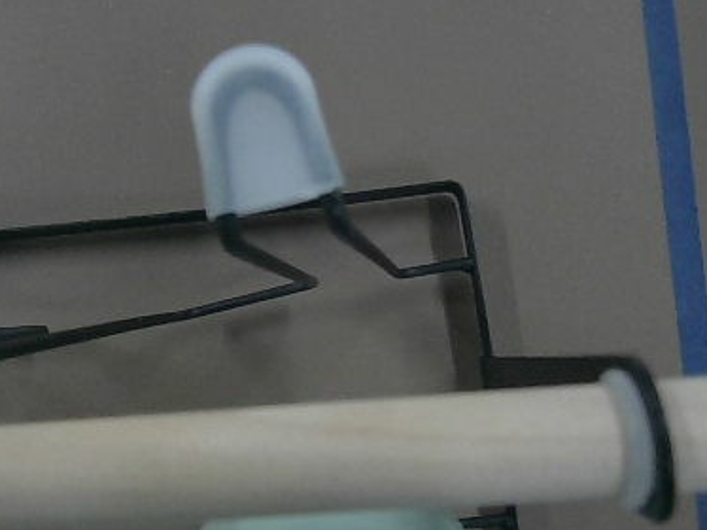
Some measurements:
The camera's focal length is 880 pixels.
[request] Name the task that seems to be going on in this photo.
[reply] Hanging or removing a rack on a rod
[request] What distance is the wooden dowel @ (178, 464) from the camera at?
[reply] 0.111 metres.
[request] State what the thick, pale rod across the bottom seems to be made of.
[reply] It seems to be made of light-coloured wood.
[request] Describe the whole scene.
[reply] A black wire frame with a pale blue rounded tip hangs in front of a plain grey-brown surface. A pale rod runs across the lower part of the view, with a dark hook curving over it near the right side. A strip of blue runs down the right side of the background.
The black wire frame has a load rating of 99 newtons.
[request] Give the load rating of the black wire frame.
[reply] 99 newtons
[request] How far is pixel (613, 220) from pixel (103, 239)?
[reply] 0.171 metres.
